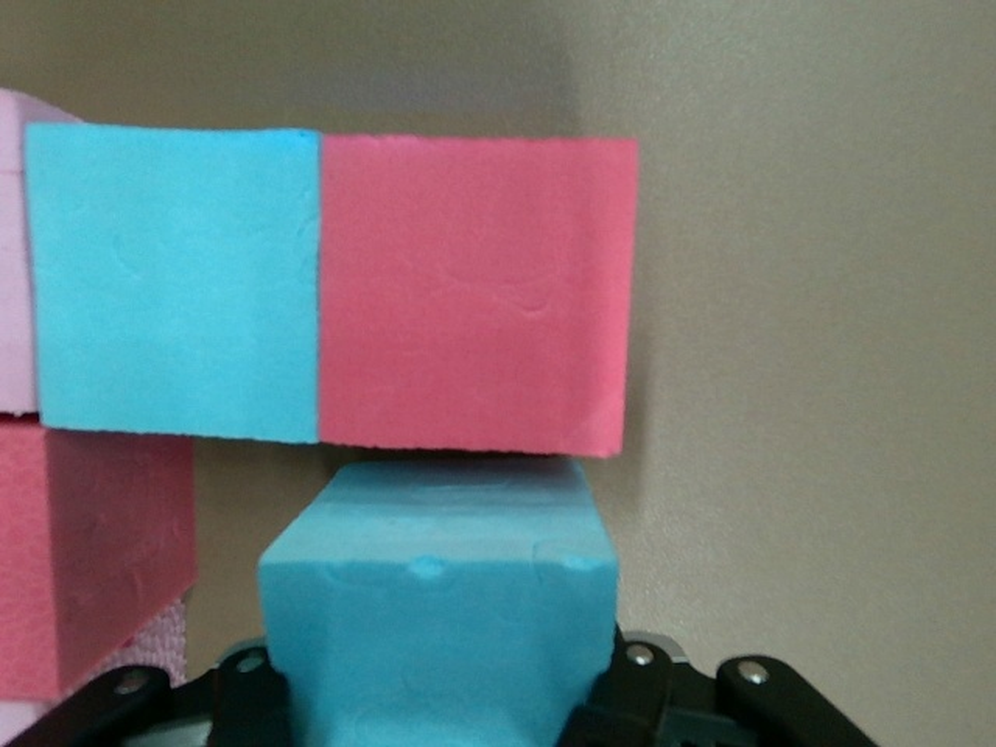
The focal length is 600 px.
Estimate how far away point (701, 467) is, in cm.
17.7
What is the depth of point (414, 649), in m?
0.102
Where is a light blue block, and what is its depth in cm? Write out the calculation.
Position in the image: (438, 592)
Opposite edges: (262, 602), (615, 602)
Span in the image = 615 - 262 = 353 px
Real span ≈ 6.0 cm
Distance = focal length * real span / span in the image = 600 * 6.0 / 353 = 10.2 cm
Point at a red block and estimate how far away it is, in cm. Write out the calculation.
Position in the image: (478, 256)
Opposite edges: (475, 450), (480, 140)
Span in the image = sqrt((480 - 475)^2 + (450 - 140)^2) = 310 px
Real span ≈ 5.7 cm
Distance = focal length * real span / span in the image = 600 * 5.7 / 310 = 11.0 cm
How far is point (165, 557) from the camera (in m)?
0.168
